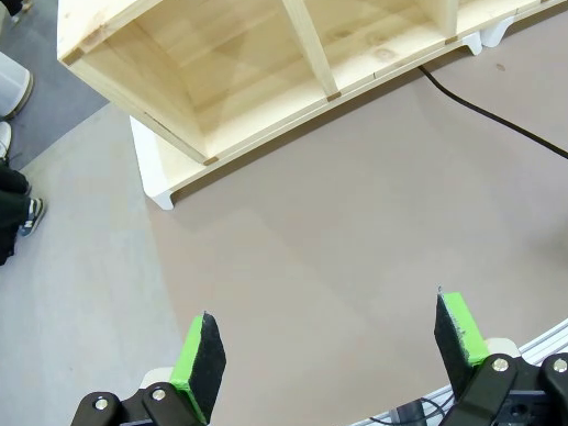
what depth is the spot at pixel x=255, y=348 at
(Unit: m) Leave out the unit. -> 0.528
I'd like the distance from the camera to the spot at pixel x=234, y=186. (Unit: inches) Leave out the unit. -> 23.5
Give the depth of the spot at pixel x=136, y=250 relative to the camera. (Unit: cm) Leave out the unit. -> 159.6
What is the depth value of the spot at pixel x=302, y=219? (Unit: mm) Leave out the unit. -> 552
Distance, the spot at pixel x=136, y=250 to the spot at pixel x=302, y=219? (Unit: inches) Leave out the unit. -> 48.7
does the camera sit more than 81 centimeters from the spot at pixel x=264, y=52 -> nope
